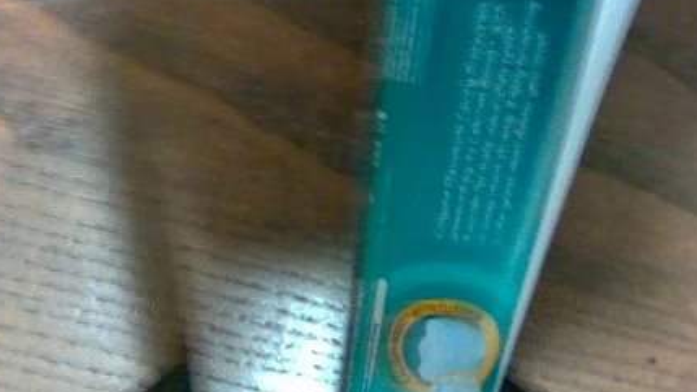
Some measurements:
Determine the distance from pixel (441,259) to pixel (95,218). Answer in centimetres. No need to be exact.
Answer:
5
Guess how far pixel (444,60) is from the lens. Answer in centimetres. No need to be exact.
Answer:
6
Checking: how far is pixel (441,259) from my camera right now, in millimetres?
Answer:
72
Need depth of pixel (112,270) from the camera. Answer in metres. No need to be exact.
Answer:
0.09
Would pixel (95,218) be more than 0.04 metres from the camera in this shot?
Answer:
Yes.
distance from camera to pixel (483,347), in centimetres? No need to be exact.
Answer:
8
